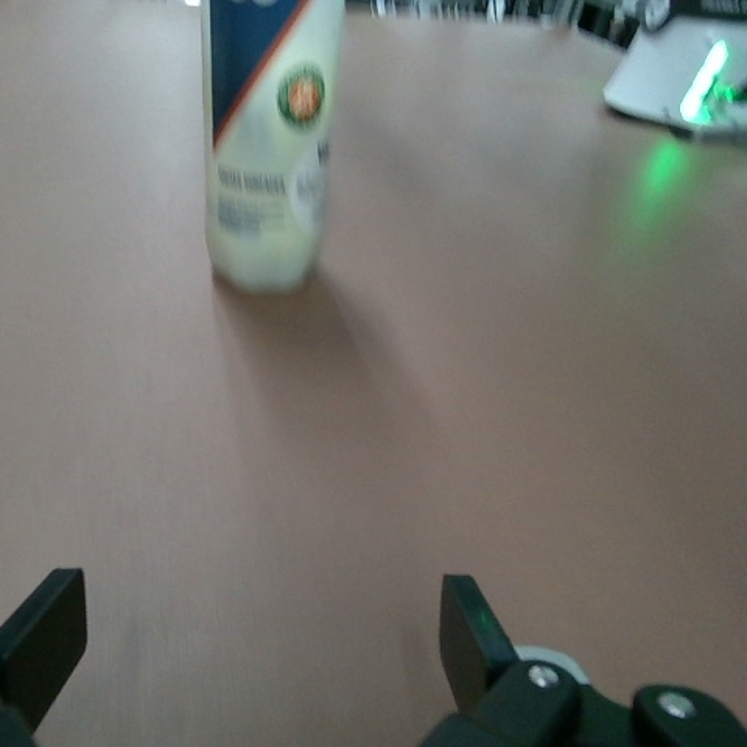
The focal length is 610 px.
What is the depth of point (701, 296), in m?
0.412
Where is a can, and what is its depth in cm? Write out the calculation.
Position in the image: (271, 140)
Endpoints: (204, 147), (329, 147)
Span in pixels = 329 - 204 = 125 px
Actual span ≈ 7.1 cm
Distance from the camera = focal length * actual span / span in pixels = 610 * 7.1 / 125 = 34.6 cm
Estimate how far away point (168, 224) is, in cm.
43.6
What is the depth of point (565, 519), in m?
0.255
